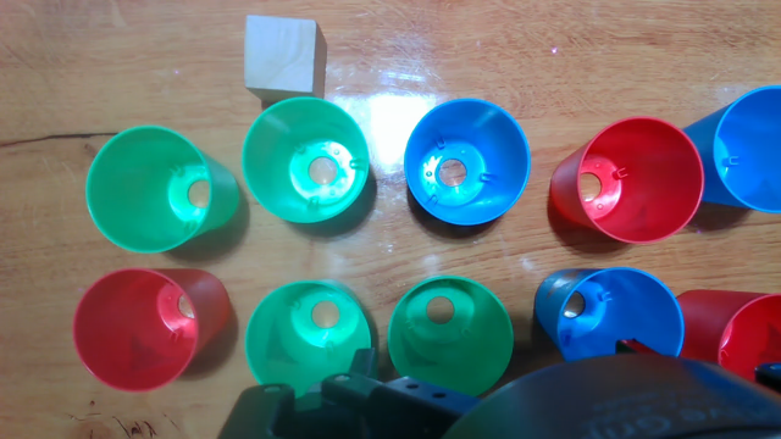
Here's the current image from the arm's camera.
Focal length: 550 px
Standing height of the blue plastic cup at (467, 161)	85 mm.
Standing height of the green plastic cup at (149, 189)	89 mm.
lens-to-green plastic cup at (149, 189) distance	401 mm.
